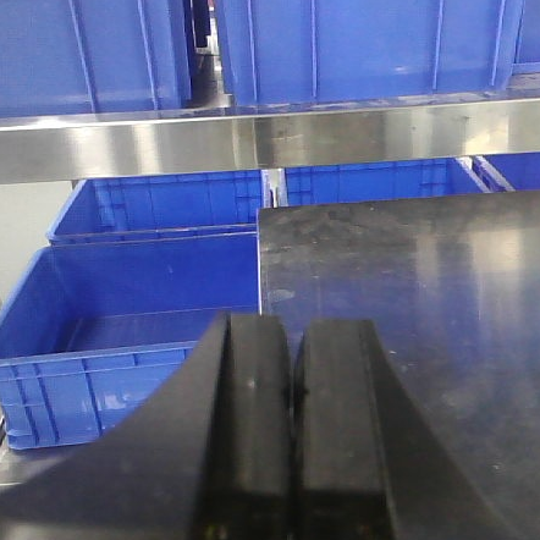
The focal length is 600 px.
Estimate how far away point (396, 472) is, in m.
0.07
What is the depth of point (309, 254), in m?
0.55
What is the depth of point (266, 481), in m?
0.08
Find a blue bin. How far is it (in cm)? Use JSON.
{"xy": [313, 31], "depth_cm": 62.9}
